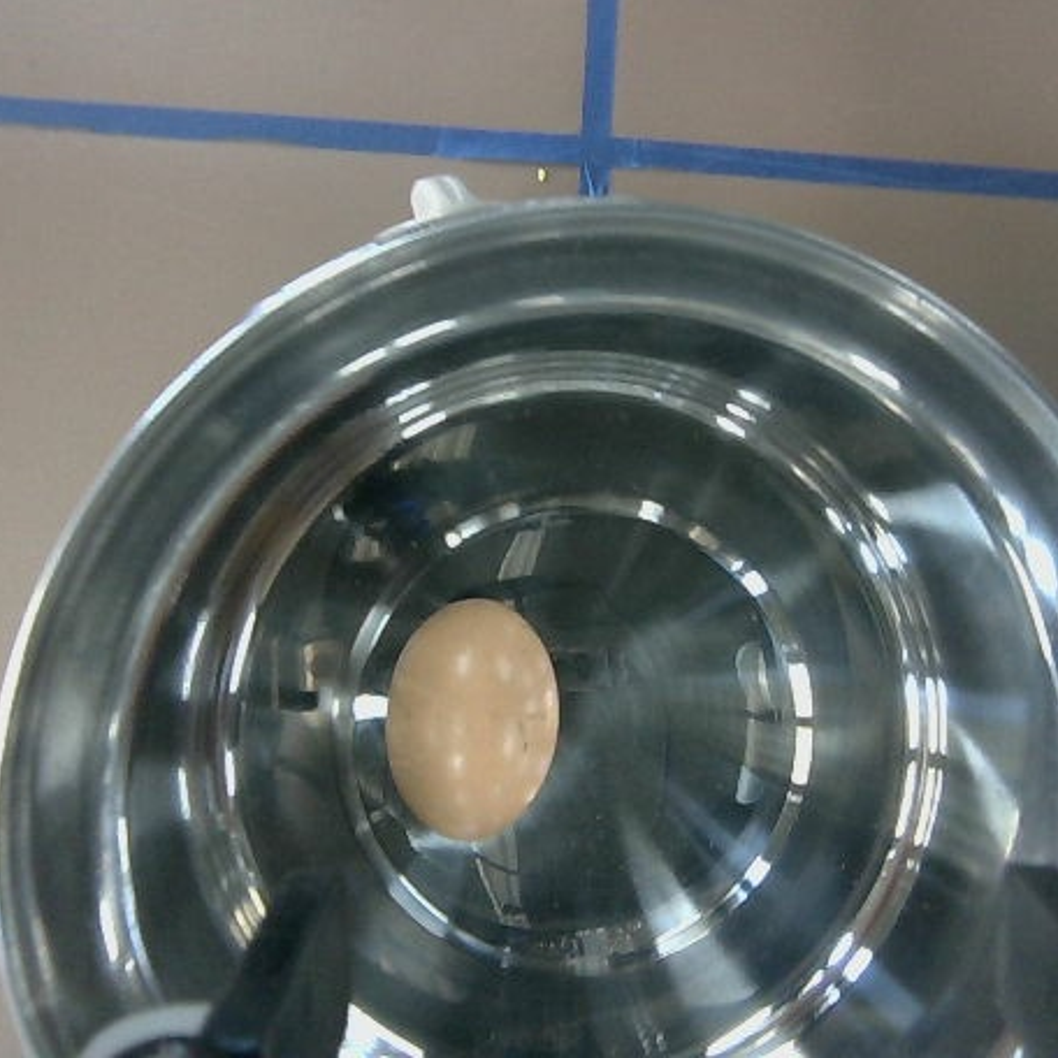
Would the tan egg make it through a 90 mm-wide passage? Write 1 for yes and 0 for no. 1
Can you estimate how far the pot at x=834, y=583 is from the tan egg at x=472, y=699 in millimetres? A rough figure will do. ~102 mm
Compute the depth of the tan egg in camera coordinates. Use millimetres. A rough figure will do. It's about 279 mm away.
